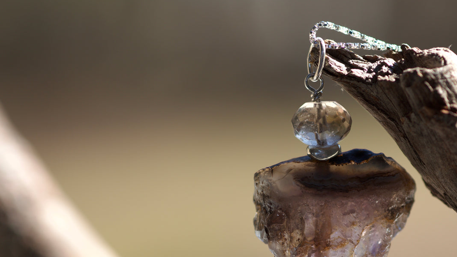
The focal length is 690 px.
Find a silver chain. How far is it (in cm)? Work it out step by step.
Position in the image: (353, 34)
Opposite edges: (311, 30), (409, 47)
Apparent size = sqrt((409 - 311)^2 + (47 - 30)^2) = 99 px
Actual size ≈ 1.5 cm
Depth = focal length * actual size / apparent size = 690 * 1.5 / 99 = 10.5 cm
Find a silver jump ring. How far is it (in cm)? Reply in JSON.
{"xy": [319, 61], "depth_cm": 10.2}
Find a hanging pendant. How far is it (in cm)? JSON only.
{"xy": [328, 218], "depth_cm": 10.7}
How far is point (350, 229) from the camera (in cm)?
10.7
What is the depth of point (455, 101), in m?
0.090
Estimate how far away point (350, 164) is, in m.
0.106
